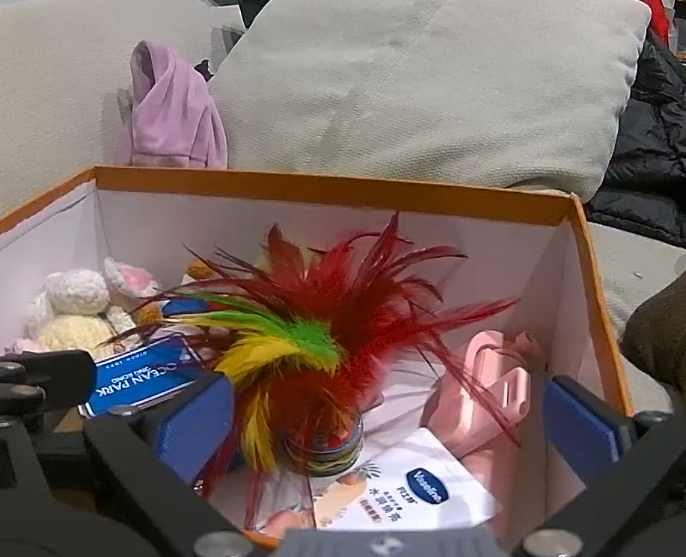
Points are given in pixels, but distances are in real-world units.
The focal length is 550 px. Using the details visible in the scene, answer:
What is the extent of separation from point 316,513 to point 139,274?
7.09 inches

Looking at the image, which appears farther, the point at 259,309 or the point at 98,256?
the point at 98,256

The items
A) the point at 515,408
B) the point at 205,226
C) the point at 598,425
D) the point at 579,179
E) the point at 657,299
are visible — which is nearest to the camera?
the point at 598,425

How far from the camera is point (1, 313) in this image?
10.28 inches

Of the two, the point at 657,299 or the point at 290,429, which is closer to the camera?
the point at 290,429

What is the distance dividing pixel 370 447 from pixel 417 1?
1.555 ft

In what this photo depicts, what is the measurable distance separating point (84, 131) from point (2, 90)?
0.100m

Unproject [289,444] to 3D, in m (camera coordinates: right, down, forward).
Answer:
(-0.022, 0.065, 0.213)

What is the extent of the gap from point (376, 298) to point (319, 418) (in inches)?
2.27

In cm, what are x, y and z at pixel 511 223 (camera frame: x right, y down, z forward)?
(8.4, -2.7, 27.1)

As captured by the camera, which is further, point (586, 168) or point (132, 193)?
point (586, 168)

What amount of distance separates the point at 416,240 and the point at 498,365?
0.077 metres

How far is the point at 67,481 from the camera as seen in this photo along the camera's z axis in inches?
3.09

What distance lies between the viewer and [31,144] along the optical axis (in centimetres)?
44.7

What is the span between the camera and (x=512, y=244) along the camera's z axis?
276 mm

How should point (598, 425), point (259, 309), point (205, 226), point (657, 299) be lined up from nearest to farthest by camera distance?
point (598, 425) → point (259, 309) → point (205, 226) → point (657, 299)

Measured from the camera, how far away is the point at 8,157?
42.4 centimetres

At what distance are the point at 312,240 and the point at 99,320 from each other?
12.2cm

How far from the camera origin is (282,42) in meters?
0.550

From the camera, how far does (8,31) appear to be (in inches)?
17.60

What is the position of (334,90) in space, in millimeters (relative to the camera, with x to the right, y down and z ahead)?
(-9, -173, 496)

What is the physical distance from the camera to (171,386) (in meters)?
0.225

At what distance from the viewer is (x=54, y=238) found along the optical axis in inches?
11.89
